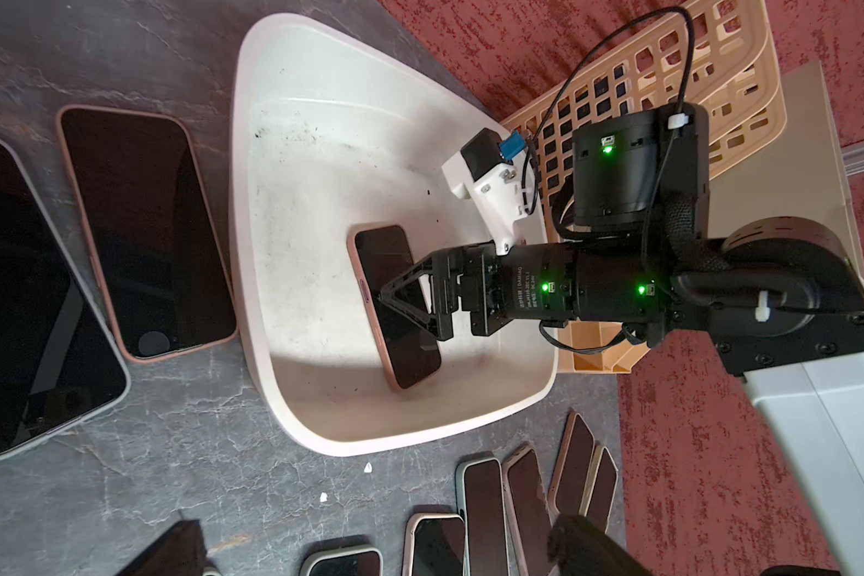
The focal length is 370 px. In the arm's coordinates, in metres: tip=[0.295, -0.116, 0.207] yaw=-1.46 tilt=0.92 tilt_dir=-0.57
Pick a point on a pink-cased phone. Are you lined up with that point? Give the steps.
Pink-cased phone: pixel (86, 227)
Where the gripper would land if it went straight down: (191, 457)
Gap right in the image: about -0.070 m
Gap up in the image: about 0.129 m
Image right, in the arm's axes = (cos(yaw), sin(yaw)) = (cos(-1.46), sin(-1.46)) = (0.111, -0.994)
Image up, in the arm's axes = (-sin(yaw), cos(yaw)) = (0.994, 0.111)
Move = gap right * image right + gap up * image up = -0.070 * (0.111, -0.994) + 0.129 * (0.994, 0.111) = (0.120, 0.084) m
Target = tip + move = (0.295, -0.116) + (0.120, 0.084) = (0.415, -0.032) m
Length of the move = sqrt(0.120^2 + 0.084^2) = 0.146 m
Lined up (within 0.02 m)? 0.146 >= 0.02, so no
